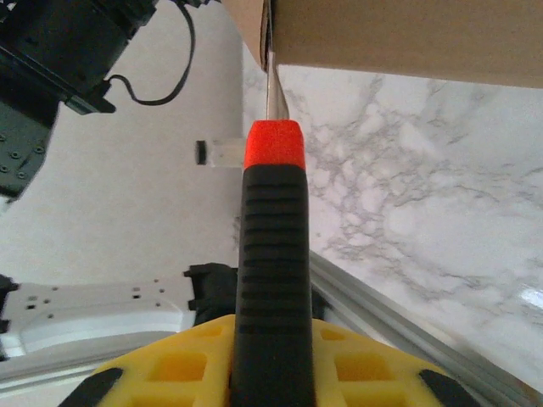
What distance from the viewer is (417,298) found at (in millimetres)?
263

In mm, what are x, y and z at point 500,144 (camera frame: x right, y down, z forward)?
(135, -36, 195)

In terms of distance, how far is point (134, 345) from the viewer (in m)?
0.634

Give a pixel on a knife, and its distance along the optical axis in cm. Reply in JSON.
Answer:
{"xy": [271, 254], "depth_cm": 6.7}

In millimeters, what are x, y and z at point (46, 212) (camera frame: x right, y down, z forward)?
(-426, 12, 627)

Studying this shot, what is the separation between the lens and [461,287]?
8.90 inches

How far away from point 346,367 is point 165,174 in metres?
0.678

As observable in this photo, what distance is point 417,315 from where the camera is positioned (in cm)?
26.5

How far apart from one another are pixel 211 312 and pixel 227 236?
0.375 m

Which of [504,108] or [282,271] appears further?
[504,108]

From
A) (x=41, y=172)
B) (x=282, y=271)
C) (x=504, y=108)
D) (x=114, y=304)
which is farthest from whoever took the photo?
(x=41, y=172)

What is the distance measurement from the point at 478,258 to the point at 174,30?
0.673 meters

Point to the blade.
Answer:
(277, 89)

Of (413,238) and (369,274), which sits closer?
(413,238)

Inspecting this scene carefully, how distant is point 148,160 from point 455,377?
62.5 centimetres

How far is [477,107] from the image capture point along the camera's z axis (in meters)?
0.207

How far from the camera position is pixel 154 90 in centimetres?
66.3

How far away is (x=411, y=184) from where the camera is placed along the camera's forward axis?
0.862ft

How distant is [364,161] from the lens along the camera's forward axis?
0.316 meters
